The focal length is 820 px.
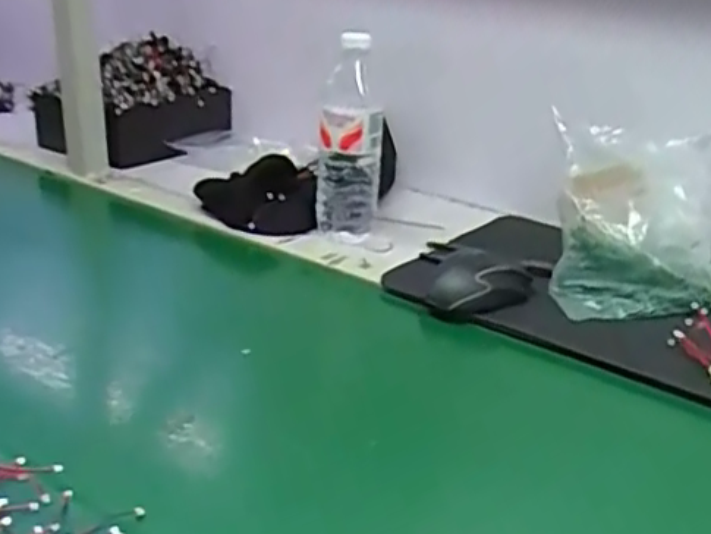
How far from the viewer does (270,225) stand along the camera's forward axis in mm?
977

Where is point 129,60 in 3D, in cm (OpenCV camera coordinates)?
(-32.2, -29.3, 117.4)

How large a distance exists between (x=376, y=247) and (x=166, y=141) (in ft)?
1.343

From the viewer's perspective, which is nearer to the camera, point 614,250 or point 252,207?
point 614,250

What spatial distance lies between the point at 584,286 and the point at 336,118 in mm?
323

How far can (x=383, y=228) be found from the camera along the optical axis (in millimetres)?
954

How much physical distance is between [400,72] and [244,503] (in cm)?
60.5

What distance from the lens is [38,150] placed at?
1189 millimetres

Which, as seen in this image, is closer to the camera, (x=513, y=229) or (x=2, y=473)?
(x=2, y=473)

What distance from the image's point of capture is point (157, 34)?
1.233m

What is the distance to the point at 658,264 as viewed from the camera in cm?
82.2

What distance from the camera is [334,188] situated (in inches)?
36.50

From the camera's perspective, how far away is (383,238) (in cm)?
95.3

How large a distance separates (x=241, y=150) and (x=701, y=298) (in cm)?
63.2

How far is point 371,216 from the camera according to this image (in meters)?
0.941

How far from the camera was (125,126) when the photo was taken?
3.878 ft

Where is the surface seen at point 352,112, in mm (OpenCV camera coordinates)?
(-3, -171, 913)

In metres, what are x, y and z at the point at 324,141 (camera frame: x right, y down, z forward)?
(-0.034, -0.139, 0.914)

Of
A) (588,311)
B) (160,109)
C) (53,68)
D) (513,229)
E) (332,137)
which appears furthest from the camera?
(53,68)

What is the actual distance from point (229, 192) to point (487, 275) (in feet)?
1.174

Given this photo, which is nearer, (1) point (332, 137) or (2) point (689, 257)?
(2) point (689, 257)

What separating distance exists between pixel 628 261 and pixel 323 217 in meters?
0.344

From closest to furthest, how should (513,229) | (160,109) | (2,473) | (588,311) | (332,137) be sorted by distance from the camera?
(2,473)
(588,311)
(332,137)
(513,229)
(160,109)
